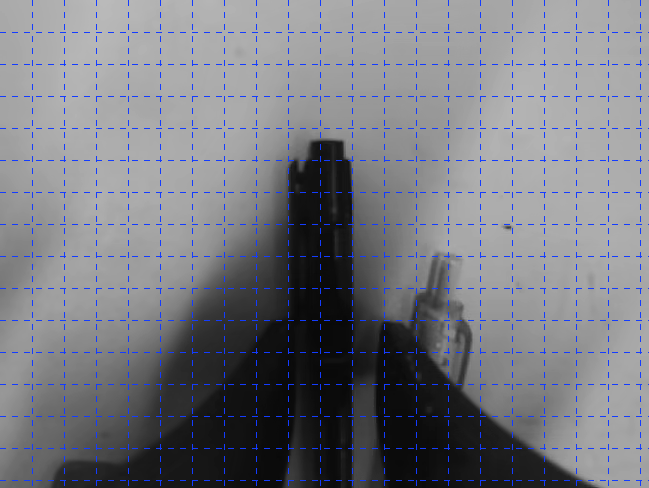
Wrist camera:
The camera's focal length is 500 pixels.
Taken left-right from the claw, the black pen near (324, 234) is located 3 mm to the left.
